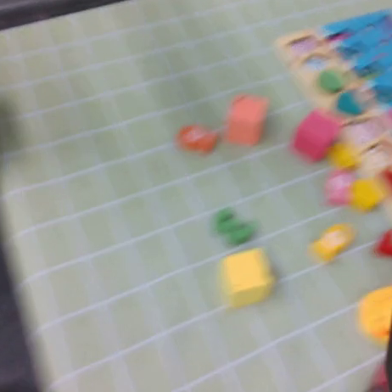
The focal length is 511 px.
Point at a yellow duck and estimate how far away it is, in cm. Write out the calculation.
Pixel: (378, 310)
Edge pixels: (366, 335), (389, 286)
Span in the image = √((389 − 366)² + (335 − 286)²) = 54 px
Real span ≈ 4.9 cm
Distance = focal length × real span ÷ span in the image = 511 × 4.9 ÷ 54 = 46.4 cm
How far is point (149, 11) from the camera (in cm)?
66.3
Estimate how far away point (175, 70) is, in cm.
60.7
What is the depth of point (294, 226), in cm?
49.9
